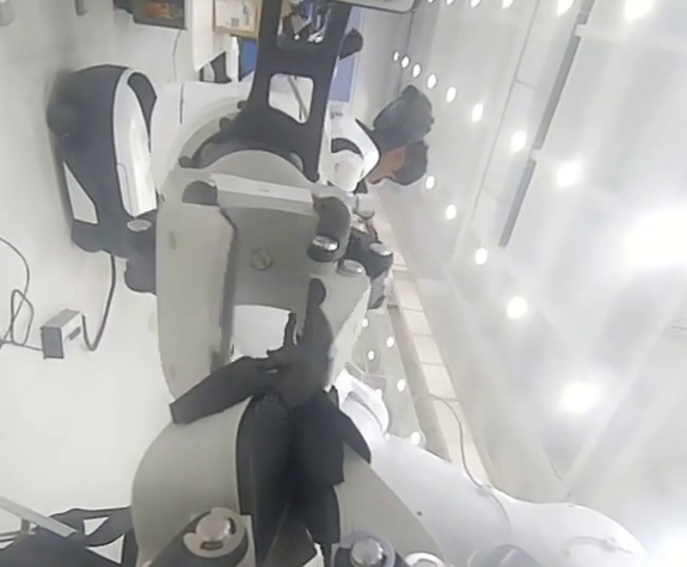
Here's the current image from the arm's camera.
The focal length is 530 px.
The camera sees point 26,318 at a depth of 6.2 feet.
The camera sees point 30,293 at a depth of 6.3 feet.
The camera sees point 235,19 at a depth of 6.9 feet.
